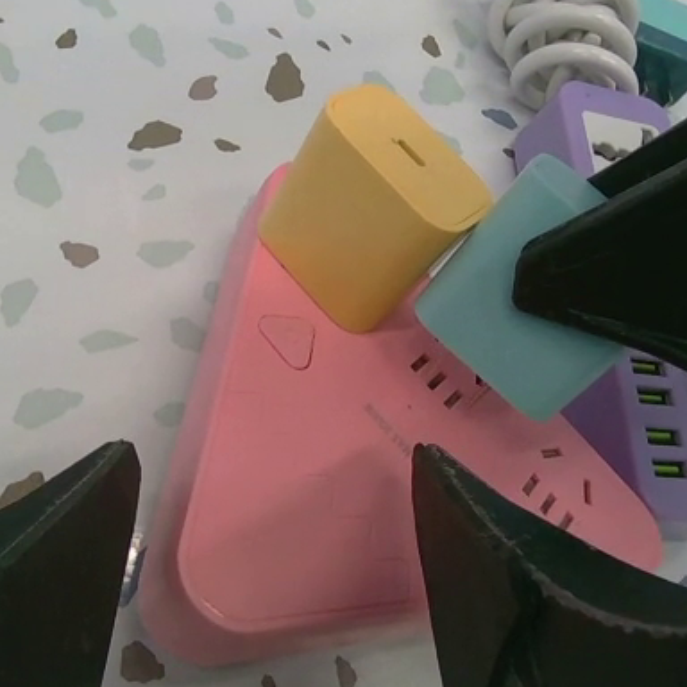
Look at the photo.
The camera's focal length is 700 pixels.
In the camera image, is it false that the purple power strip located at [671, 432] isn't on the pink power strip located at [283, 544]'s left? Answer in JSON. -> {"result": "no"}
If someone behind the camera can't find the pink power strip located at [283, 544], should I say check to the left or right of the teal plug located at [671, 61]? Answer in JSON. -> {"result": "left"}
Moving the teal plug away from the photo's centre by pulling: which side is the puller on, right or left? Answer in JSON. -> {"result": "right"}
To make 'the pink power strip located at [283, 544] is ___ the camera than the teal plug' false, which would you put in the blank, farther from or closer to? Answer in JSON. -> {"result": "farther from"}
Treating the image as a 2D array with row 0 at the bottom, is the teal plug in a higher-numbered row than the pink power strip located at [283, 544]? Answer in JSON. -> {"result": "yes"}
